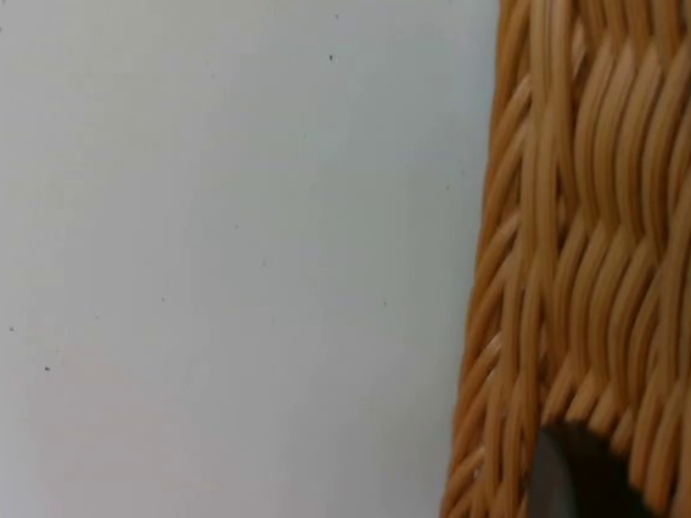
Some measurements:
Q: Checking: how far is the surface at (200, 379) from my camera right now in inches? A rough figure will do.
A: ~9 inches
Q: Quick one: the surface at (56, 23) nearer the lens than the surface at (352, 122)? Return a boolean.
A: true
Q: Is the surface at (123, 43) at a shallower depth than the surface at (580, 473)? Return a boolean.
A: false
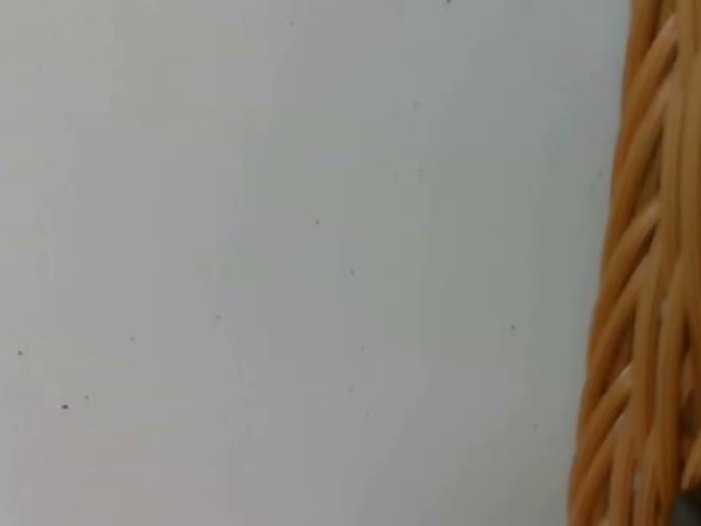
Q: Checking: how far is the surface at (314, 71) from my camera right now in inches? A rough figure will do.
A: ~9 inches
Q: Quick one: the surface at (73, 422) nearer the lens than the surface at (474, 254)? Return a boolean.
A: true
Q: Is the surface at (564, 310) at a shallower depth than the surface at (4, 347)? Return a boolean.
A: false
